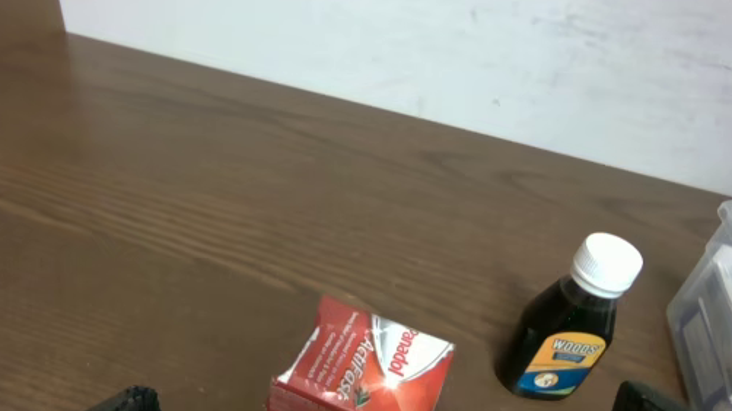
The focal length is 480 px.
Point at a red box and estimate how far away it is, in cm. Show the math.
Position in the image: (357, 391)
Endpoints: (297, 358), (432, 410)
Size in pixels = √((432 - 297)² + (410 - 358)²) = 145 px
Actual size ≈ 7.5 cm
Depth = focal length · actual size / size in pixels = 480 · 7.5 / 145 = 24.8 cm
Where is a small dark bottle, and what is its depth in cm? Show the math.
Position in the image: (557, 347)
Endpoints: (538, 296), (609, 343)
Size in pixels = √((609 - 538)² + (343 - 296)²) = 85 px
Actual size ≈ 4.5 cm
Depth = focal length · actual size / size in pixels = 480 · 4.5 / 85 = 25.4 cm
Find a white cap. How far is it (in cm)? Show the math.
Position in the image: (607, 261)
Endpoints: (589, 292), (621, 240)
Size in pixels = √((621 - 589)² + (292 - 240)²) = 61 px
Actual size ≈ 3.2 cm
Depth = focal length · actual size / size in pixels = 480 · 3.2 / 61 = 25.2 cm
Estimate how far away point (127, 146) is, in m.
0.452
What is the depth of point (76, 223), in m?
0.357
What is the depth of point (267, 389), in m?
0.273
